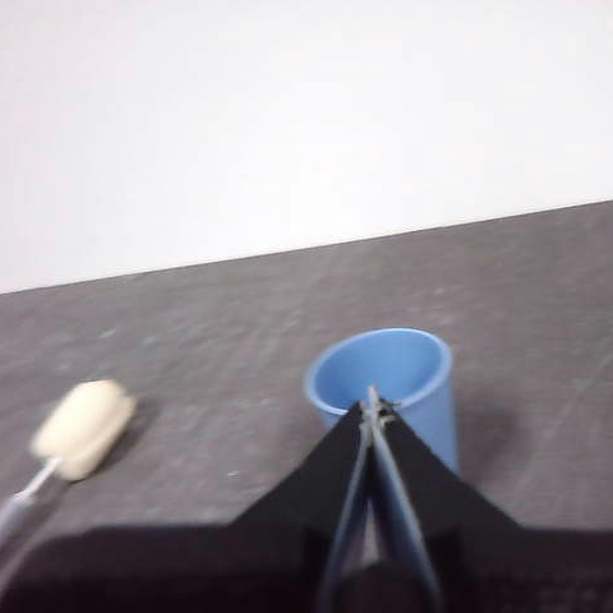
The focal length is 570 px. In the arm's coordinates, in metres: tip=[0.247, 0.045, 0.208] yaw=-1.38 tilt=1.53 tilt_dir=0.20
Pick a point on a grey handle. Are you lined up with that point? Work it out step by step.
Grey handle: pixel (5, 522)
Going straight down, the gripper lands: below the image
Offset right in the image: about -0.300 m
Offset up in the image: about 0.205 m
Image right, in the arm's axes = (cos(yaw), sin(yaw)) = (cos(-1.38), sin(-1.38)) = (0.190, -0.982)
Image up, in the arm's axes = (-sin(yaw), cos(yaw)) = (0.982, 0.190)
Move = offset right * image right + offset up * image up = -0.300 * (0.190, -0.982) + 0.205 * (0.982, 0.190) = (0.144, 0.334) m
New position = tip + move = (0.247, 0.045) + (0.144, 0.334) = (0.391, 0.379) m
Length of the move = sqrt(0.144^2 + 0.334^2) = 0.364 m
Lined up (within 0.02 m)? 0.364 >= 0.02, so no
